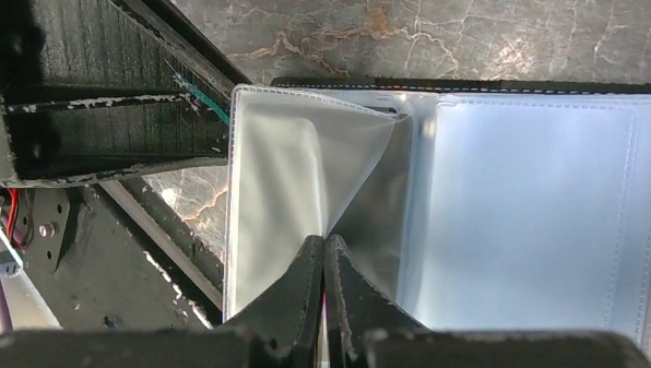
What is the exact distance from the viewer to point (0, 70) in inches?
4.67

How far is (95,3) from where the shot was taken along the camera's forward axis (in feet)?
0.416

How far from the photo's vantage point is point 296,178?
0.492 ft

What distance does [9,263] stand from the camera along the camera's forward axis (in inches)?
15.09

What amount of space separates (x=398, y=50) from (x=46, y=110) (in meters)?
0.114

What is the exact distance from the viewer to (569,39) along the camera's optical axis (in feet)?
0.450

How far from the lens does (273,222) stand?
0.505 feet

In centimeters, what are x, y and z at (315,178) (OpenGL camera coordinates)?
(-0.3, 0.2, -14.8)

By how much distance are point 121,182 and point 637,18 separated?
288mm

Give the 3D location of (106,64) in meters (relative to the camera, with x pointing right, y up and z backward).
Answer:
(-0.062, 0.034, -0.135)

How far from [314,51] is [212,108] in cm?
6.0

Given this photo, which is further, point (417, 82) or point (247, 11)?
point (247, 11)

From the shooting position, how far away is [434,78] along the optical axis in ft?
0.533

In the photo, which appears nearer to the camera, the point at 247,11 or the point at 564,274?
the point at 564,274

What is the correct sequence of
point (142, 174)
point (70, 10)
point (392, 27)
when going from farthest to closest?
point (392, 27)
point (142, 174)
point (70, 10)

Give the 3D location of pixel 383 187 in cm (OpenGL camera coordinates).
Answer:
(1.9, -0.1, -15.1)

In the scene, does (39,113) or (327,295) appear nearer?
(327,295)

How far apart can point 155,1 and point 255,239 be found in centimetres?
8.5

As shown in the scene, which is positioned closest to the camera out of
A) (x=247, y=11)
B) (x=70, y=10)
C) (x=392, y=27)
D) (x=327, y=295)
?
(x=327, y=295)

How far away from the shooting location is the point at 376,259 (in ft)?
0.501

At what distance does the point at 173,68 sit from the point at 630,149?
0.420 ft

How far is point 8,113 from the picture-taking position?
12.2 cm

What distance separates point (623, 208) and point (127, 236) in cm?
25.6
